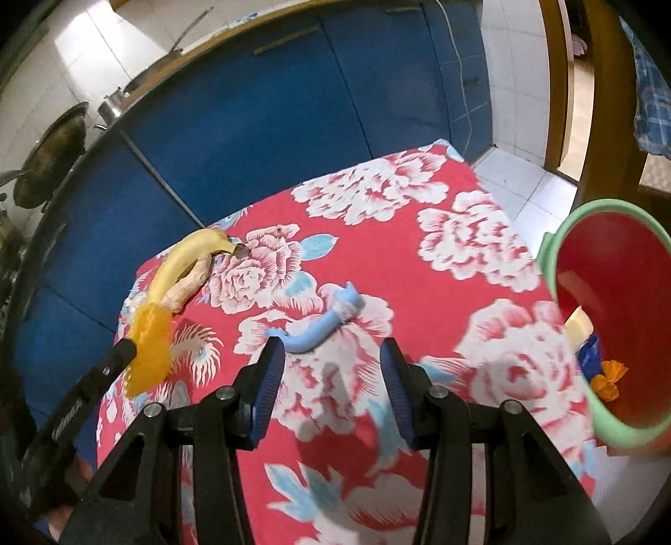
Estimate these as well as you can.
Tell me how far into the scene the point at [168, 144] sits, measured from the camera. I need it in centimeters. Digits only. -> 36.4
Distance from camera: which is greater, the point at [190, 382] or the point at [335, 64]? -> point at [335, 64]
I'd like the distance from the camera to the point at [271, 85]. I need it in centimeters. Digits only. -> 40.4
